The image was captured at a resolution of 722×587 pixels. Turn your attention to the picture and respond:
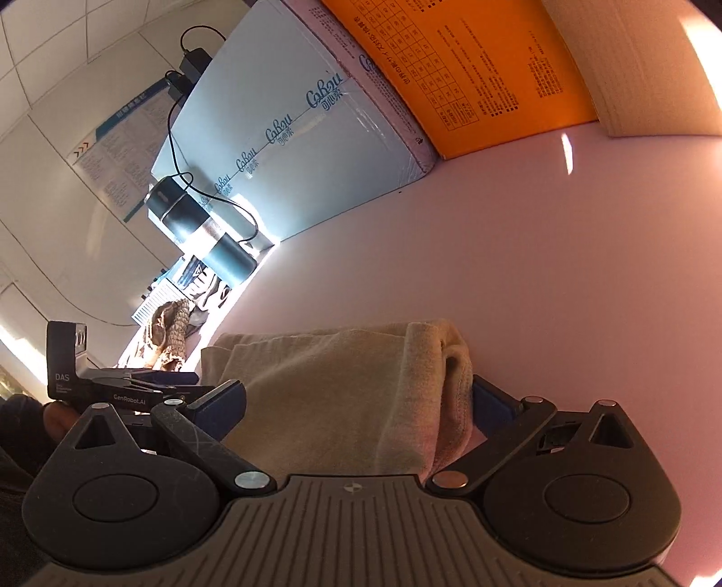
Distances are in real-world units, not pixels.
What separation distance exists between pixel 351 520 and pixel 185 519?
28 mm

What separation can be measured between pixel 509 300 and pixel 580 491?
133 mm

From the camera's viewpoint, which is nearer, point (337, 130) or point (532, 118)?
point (532, 118)

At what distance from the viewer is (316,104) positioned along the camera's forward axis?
1.062ft

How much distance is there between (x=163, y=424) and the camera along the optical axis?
7.4cm

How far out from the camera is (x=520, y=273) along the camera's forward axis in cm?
17.2

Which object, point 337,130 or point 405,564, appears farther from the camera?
point 337,130

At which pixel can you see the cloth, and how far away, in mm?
[339, 375], 176 mm

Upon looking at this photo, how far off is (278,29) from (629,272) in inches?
14.39

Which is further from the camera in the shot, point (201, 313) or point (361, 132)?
point (201, 313)

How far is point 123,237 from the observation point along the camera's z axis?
6.468 ft

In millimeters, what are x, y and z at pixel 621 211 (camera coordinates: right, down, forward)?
(156, -51, 143)

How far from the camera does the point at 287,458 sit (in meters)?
0.16

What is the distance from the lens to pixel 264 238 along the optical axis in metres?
0.57

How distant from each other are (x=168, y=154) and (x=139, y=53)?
2.66 m

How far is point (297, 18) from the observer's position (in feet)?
0.80

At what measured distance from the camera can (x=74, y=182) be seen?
1.70m

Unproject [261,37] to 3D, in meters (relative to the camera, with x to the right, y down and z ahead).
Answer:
(-0.096, -0.284, 0.271)
